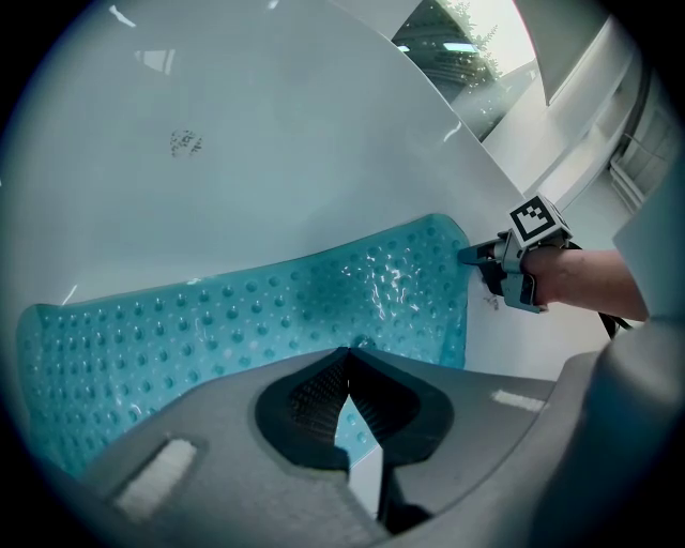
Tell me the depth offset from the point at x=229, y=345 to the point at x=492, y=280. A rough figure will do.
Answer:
32 mm.
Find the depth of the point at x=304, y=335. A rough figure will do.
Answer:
242 mm.
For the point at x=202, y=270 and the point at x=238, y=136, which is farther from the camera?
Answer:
The point at x=202, y=270.
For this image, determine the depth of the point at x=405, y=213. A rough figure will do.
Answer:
280 mm.
